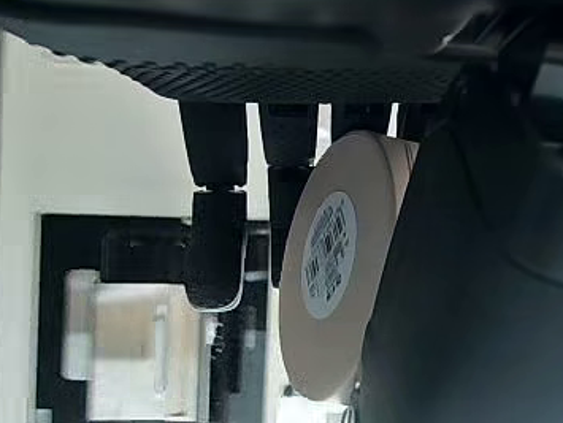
**What's the as-the-crow-flies distance from the spot at pixel [222, 259] to the spot at pixel [449, 208]? Give it in inches. Digits only.**
4.1

**For this photo, is the spot at pixel [457, 263] or the spot at pixel [222, 259] closer to the camera?**
spot at pixel [457, 263]

**Now determine: the spot at pixel [227, 119] or the spot at pixel [332, 268], which is farther from the camera?**
spot at pixel [227, 119]

**What distance separates the spot at pixel [449, 208] from the camera? Give it in inches. Digits only.**
2.5

**what depth is the spot at pixel [175, 87] at
Give it in inches. Digits only.**
3.7

**From where this photo was taken, how far away is the spot at pixel [368, 344]? Give it in inches. Digits only.**
3.4

**Find the distance between the spot at pixel [457, 263] and the spot at pixel [368, 344]. Give it in inches. Digits only.**
1.2

